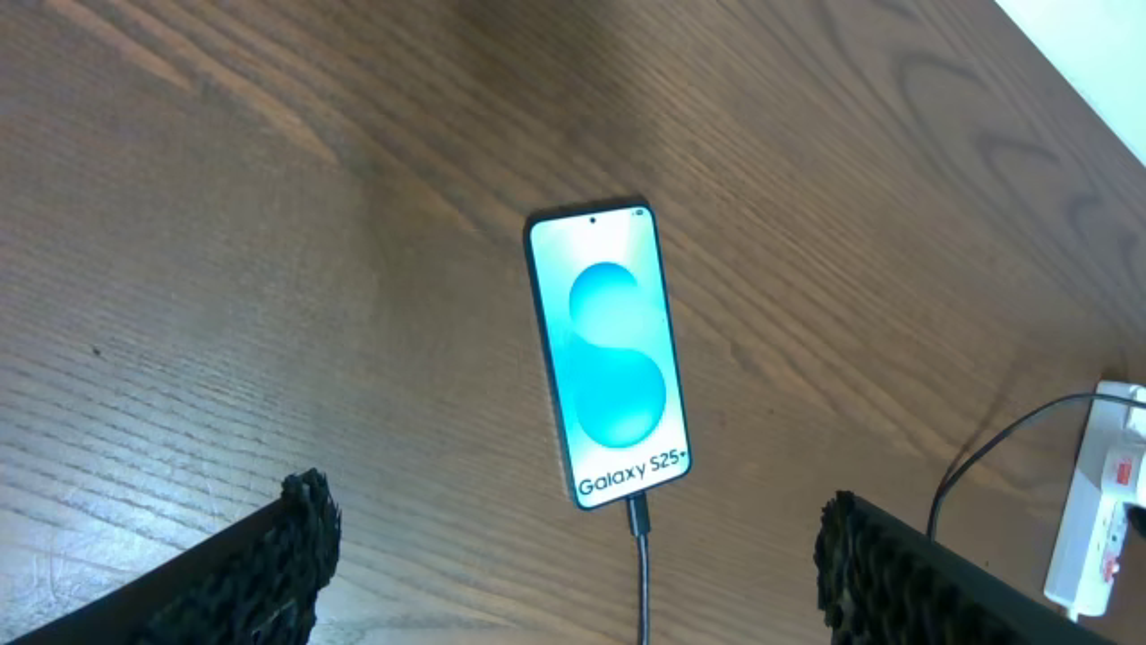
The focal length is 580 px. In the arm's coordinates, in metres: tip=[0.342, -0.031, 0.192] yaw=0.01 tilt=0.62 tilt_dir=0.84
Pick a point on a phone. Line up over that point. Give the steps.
Phone: pixel (591, 240)
Spot straight below the gripper: (393, 388)
Gap right in the picture: about 0.098 m
Gap up in the picture: about 0.074 m
Picture right, in the arm's axes = (cos(yaw), sin(yaw)) = (cos(0.01), sin(0.01)) = (1.000, 0.010)
Picture up, in the arm's axes = (-sin(yaw), cos(yaw)) = (-0.010, 1.000)
Move = gap right * picture right + gap up * picture up = 0.098 * (1.000, 0.010) + 0.074 * (-0.010, 1.000) = (0.097, 0.075) m
Goal = tip + move = (0.342, -0.031) + (0.097, 0.075) = (0.439, 0.044) m
Distance to move = sqrt(0.097^2 + 0.075^2) = 0.123 m
Lined up to begin with (within 0.02 m)? 0.123 >= 0.02, so no
